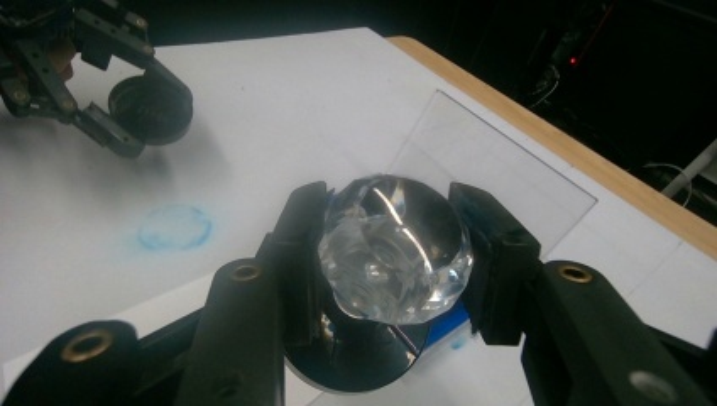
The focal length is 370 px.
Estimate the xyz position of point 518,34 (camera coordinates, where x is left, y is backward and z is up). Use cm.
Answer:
(-59.5, -135.4, 62.3)

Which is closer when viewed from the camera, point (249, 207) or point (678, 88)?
point (249, 207)

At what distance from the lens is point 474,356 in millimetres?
229

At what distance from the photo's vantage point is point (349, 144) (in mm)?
369

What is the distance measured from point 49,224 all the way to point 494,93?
54.4cm

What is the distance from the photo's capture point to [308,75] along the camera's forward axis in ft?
1.511

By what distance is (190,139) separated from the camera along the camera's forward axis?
336 mm

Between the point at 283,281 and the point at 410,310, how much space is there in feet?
0.091

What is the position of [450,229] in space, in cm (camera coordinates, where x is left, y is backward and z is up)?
(-2.1, -8.4, -0.6)

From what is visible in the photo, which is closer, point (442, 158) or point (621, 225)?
point (442, 158)

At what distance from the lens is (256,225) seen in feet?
0.907

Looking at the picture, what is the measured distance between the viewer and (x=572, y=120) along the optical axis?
1828 millimetres

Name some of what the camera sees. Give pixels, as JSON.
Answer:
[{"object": "clear-knobbed stamp", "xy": [398, 249]}]

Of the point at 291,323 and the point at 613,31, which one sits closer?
the point at 291,323

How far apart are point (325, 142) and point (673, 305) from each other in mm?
321

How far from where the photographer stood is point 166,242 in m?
0.253

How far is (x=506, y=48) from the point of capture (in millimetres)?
1393

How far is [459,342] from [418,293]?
0.177 meters
